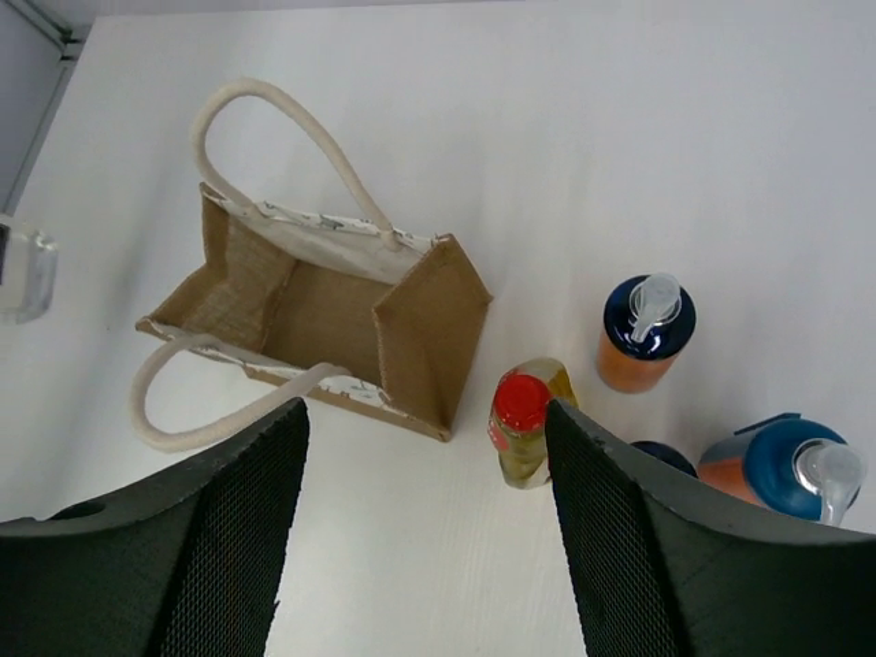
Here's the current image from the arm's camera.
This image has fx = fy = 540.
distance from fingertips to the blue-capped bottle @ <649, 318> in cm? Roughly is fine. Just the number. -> 19
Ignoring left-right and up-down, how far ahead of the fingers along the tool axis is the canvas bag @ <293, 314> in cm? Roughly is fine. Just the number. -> 28
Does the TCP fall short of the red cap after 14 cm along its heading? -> No
